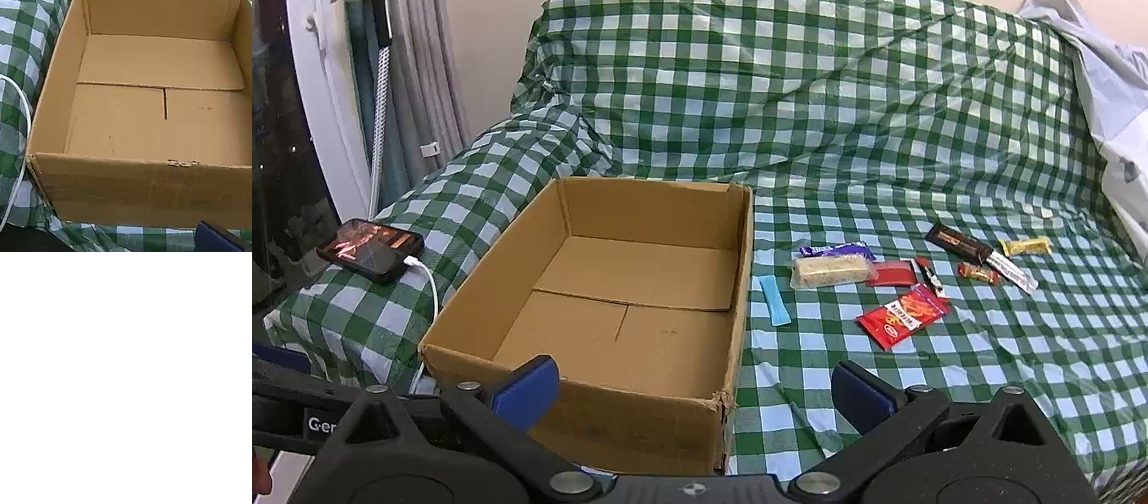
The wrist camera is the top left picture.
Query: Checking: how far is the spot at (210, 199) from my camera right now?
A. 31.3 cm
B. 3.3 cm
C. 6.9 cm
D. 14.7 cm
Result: A
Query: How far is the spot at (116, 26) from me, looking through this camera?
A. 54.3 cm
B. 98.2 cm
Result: A
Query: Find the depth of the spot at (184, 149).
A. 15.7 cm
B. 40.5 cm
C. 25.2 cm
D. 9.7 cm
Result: B
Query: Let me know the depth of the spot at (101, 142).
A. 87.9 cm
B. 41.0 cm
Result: B
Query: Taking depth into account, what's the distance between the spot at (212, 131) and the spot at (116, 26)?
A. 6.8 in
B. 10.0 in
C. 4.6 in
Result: B
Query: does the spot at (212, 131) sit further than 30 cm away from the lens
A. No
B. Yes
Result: B
